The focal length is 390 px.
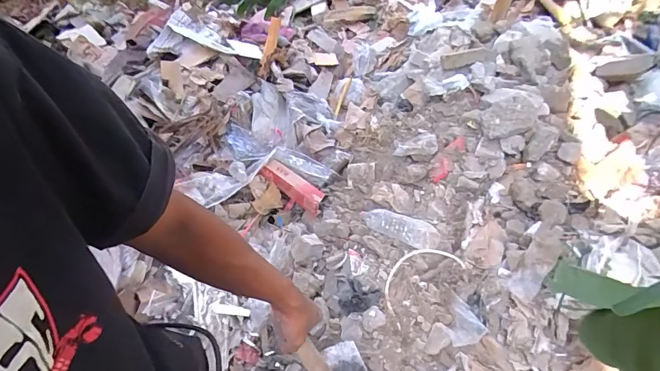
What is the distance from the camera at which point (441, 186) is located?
1.573 meters

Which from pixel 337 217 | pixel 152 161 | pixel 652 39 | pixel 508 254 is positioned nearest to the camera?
pixel 152 161

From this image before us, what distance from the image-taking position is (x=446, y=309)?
120.9cm

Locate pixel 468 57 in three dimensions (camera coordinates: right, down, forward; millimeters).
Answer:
(680, -630, 1899)

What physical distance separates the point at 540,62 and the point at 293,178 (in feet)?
4.232

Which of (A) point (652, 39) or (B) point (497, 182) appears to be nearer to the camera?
(B) point (497, 182)

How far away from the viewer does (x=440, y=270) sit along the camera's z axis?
4.308 feet

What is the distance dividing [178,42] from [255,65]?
1.300 ft

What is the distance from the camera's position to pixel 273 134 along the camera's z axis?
1.907 meters

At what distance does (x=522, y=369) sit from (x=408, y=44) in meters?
1.903

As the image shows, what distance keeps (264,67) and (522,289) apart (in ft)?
5.210

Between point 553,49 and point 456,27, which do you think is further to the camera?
point 456,27

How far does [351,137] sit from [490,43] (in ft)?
3.231

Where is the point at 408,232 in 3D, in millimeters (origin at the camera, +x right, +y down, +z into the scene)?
(286, 170, 1403)

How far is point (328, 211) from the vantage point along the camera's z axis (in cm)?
152.3

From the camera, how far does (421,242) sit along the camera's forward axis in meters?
1.388

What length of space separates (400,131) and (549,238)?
0.753 m

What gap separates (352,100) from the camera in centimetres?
206.0

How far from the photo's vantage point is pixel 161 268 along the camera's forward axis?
1.293 m

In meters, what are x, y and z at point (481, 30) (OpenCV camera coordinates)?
(0.823, -0.844, 2.106)

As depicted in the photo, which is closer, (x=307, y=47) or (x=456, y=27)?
(x=456, y=27)

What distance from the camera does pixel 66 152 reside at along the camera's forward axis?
22.5 centimetres

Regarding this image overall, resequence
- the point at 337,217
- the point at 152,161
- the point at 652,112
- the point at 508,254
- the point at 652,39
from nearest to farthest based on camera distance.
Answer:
1. the point at 152,161
2. the point at 508,254
3. the point at 337,217
4. the point at 652,112
5. the point at 652,39
